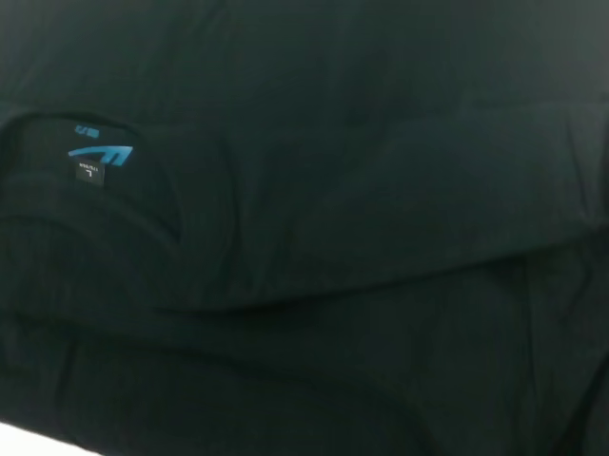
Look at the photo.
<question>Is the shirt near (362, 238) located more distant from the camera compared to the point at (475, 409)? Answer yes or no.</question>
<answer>Yes.</answer>
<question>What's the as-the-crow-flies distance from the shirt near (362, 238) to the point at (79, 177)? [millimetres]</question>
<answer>187 mm.</answer>
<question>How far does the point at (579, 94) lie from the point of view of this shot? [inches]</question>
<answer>10.5 in.</answer>
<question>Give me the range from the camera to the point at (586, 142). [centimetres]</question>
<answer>25.3 cm.</answer>
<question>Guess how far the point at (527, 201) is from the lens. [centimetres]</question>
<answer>24.7 cm.</answer>
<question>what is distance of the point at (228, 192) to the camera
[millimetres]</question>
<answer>305 mm.</answer>
